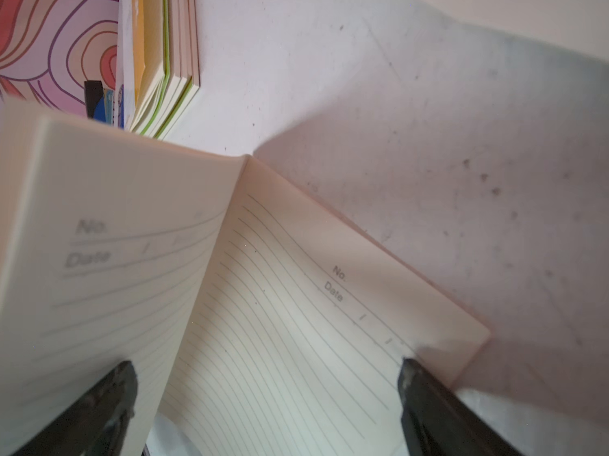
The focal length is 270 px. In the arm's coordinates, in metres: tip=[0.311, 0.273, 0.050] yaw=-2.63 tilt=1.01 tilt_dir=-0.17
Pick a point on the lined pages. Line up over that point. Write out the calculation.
Lined pages: at (294, 314)
Going straight down, the gripper lands at: (343, 351)
Offset right in the picture ≈ -0.030 m
Offset up in the picture ≈ 0.010 m
Picture right, in the arm's axes = (cos(yaw), sin(yaw)) = (cos(-2.63), sin(-2.63)) = (-0.872, -0.490)
Picture up, in the arm's axes = (-sin(yaw), cos(yaw)) = (0.490, -0.872)
Move = offset right · picture right + offset up · picture up = -0.030 · (-0.872, -0.490) + 0.010 · (0.490, -0.872) = (0.031, 0.006) m
New position = tip + move = (0.311, 0.273) + (0.031, 0.006) = (0.342, 0.279) m
Length of the move = √(0.031² + 0.006²) = 0.032 m
Lined up already (within 0.02 m)? 0.032 ≥ 0.02, so no
